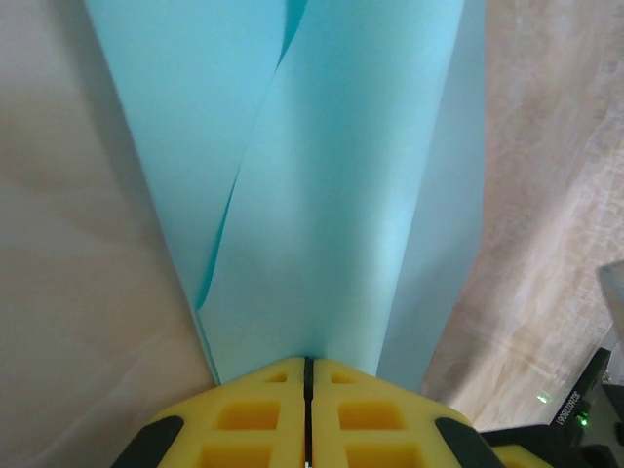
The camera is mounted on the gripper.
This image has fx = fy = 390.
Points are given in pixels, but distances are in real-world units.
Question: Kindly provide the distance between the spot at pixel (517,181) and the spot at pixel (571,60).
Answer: 5.1 cm.

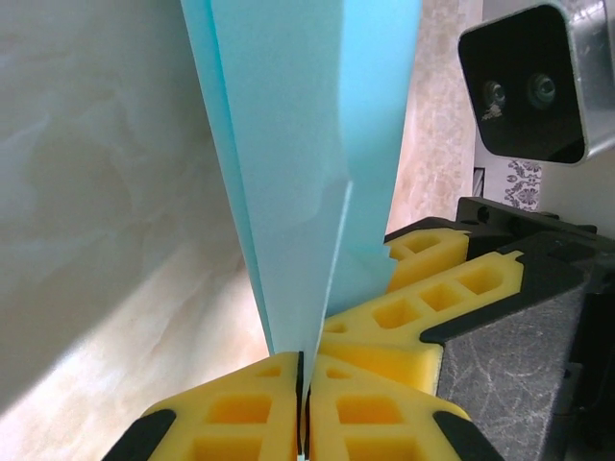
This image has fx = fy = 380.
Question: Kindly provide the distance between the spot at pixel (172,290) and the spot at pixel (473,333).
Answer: 8.4 cm.

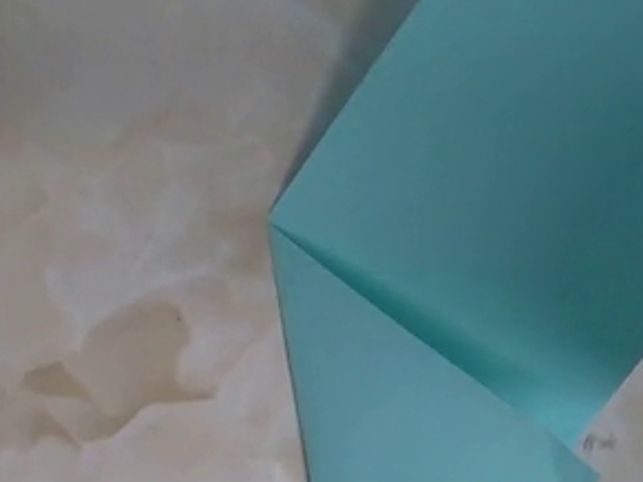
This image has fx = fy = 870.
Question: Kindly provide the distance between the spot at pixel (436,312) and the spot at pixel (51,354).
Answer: 9.5 cm.

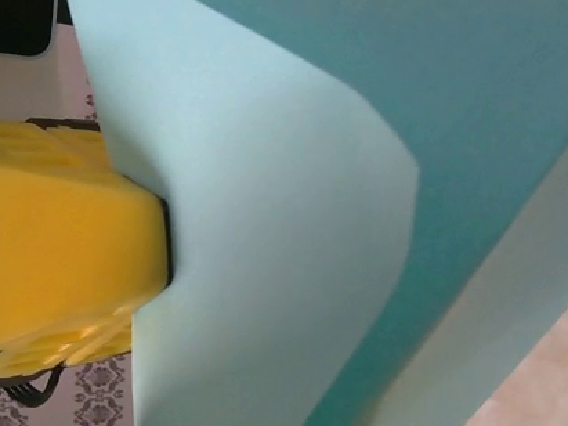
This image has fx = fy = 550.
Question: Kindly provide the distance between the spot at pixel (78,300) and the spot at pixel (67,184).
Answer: 1.8 cm.

